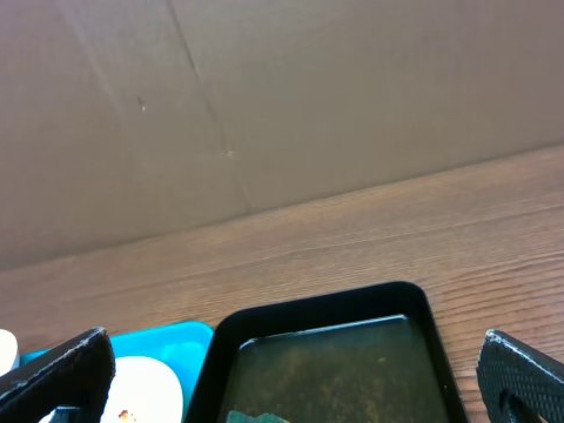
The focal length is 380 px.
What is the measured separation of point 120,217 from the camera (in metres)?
0.70

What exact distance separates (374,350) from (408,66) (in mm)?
384

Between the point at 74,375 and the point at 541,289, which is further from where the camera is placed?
the point at 541,289

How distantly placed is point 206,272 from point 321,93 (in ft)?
0.99

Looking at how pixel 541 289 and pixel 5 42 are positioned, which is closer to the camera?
pixel 541 289

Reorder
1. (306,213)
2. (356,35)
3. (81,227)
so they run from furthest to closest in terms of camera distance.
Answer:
(81,227), (306,213), (356,35)

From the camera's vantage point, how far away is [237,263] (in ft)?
1.74

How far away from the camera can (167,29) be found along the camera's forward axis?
0.53 m

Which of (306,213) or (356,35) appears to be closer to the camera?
(356,35)

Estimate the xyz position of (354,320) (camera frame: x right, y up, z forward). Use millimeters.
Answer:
(67, -100, 350)

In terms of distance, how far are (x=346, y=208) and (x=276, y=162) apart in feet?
0.43

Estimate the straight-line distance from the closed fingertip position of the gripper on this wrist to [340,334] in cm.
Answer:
26.9

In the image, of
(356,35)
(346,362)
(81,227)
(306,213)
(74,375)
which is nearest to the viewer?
(74,375)

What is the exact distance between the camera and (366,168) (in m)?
0.60

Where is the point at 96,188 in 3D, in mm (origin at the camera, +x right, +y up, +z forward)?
(-326, 41, 681)

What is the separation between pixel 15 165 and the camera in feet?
2.23

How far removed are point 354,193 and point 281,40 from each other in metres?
0.26

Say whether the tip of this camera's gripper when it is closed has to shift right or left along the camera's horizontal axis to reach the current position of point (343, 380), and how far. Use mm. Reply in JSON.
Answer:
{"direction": "right", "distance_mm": 47}

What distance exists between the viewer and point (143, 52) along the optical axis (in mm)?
551

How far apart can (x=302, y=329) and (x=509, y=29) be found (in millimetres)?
456

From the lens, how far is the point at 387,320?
1.127 feet

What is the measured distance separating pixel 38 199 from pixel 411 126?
0.67 m

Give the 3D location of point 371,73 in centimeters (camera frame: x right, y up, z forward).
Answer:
(12.5, 19.2, 52.5)

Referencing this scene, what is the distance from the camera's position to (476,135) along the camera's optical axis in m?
0.55

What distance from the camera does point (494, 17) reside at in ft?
1.55

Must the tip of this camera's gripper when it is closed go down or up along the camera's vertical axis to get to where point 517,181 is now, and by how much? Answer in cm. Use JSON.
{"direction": "up", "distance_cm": 7.4}

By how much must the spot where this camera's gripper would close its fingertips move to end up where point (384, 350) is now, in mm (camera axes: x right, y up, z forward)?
(83, -82, 221)
